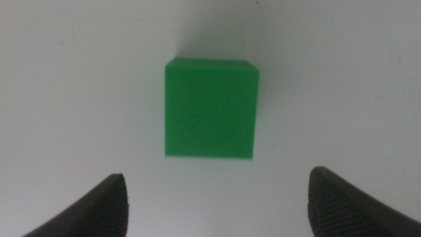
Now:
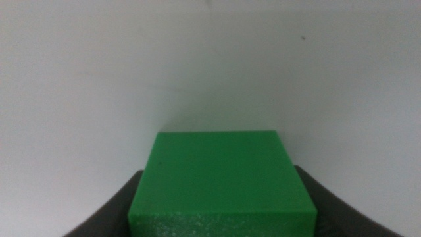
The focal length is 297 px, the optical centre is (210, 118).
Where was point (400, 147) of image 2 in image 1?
[317, 74]
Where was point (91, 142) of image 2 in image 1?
[131, 64]
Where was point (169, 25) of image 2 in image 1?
out of view
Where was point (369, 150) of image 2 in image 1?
[298, 76]
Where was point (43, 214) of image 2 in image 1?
[94, 114]
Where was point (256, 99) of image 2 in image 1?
[231, 40]
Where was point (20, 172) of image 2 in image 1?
[84, 82]
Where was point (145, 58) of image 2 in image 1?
[167, 12]
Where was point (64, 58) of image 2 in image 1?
[120, 10]
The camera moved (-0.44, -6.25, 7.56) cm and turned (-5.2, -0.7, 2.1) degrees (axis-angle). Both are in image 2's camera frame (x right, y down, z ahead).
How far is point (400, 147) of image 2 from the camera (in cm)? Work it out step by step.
In image 1: (317, 74)
Lens distortion: small
Without the rotation = (317, 74) rotated by (5.2, 0.7, -2.1) degrees = (321, 42)
Shift in y = 42 − 147 = -105 px
Pixels from centre = 42 − 118 = -76 px
Depth = (focal length × move down − pixels from centre × move ahead) / shift = (297 × (-6.25) − (-76) × 7.56) / (-105) = (-1856.25 − (-574.56)) / (-105) = -1281.69 / (-105) = 12.2 cm
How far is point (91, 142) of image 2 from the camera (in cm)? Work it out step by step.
In image 1: (131, 64)
Lens distortion: small
Without the rotation = (131, 64) rotated by (5.2, 0.7, -2.1) degrees = (131, 39)
Shift in y = 39 − 142 = -103 px
Pixels from centre = 39 − 118 = -79 px
Depth = (focal length × move down − pixels from centre × move ahead) / shift = (297 × (-6.25) − (-79) × 7.56) / (-103) = (-1856.25 − (-597.24)) / (-103) = -1259.01 / (-103) = 12.2 cm
